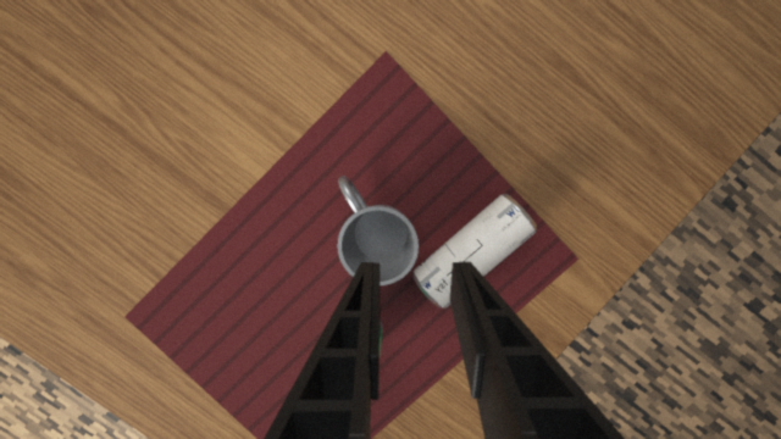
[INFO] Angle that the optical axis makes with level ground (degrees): 81
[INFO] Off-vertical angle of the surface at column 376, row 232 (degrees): 90
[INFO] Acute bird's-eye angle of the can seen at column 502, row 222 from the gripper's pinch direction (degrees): 42
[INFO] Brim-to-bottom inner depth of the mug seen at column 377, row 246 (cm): 6
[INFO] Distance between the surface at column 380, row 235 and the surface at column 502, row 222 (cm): 14
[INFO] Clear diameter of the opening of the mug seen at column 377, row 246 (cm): 7
